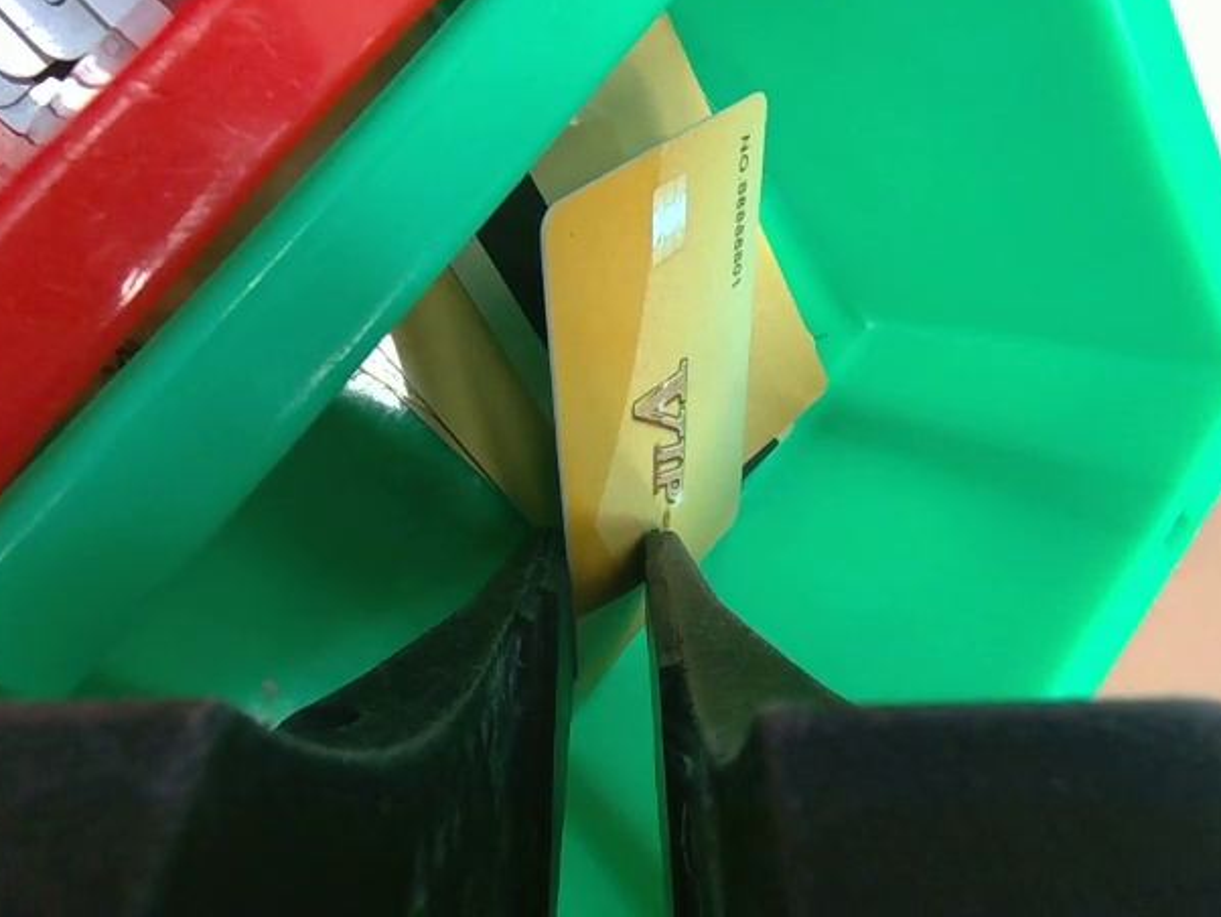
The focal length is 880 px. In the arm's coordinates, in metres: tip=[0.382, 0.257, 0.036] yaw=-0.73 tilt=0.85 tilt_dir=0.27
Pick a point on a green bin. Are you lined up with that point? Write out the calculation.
Green bin: at (165, 502)
Going straight down, the gripper lands at: (609, 546)
Offset right in the picture: about -0.066 m
Offset up in the picture: about 0.027 m
Picture right, in the arm's axes = (cos(yaw), sin(yaw)) = (cos(-0.73), sin(-0.73)) = (0.745, -0.667)
Picture up, in the arm's axes = (-sin(yaw), cos(yaw)) = (0.667, 0.745)
Move = offset right * picture right + offset up * picture up = -0.066 * (0.745, -0.667) + 0.027 * (0.667, 0.745) = (-0.031, 0.064) m
New position = tip + move = (0.382, 0.257) + (-0.031, 0.064) = (0.351, 0.321) m
Distance to move = sqrt((-0.031)^2 + 0.064^2) = 0.071 m
Lined up (within 0.02 m)? 0.071 >= 0.02, so no
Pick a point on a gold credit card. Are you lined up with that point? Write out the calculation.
Gold credit card: at (650, 232)
Going straight down, the gripper lands at: (609, 546)
Offset right in the picture: about -0.006 m (measured parallel to the ground, though from here the point appears right of the landing spot)
Offset up in the picture: about 0.051 m
Picture right, in the arm's axes = (cos(yaw), sin(yaw)) = (cos(-0.73), sin(-0.73)) = (0.745, -0.667)
Picture up, in the arm's axes = (-sin(yaw), cos(yaw)) = (0.667, 0.745)
Move = offset right * picture right + offset up * picture up = -0.006 * (0.745, -0.667) + 0.051 * (0.667, 0.745) = (0.030, 0.042) m
New position = tip + move = (0.382, 0.257) + (0.030, 0.042) = (0.412, 0.299) m
Distance to move = sqrt(0.030^2 + 0.042^2) = 0.052 m
Lined up (within 0.02 m)? 0.052 >= 0.02, so no
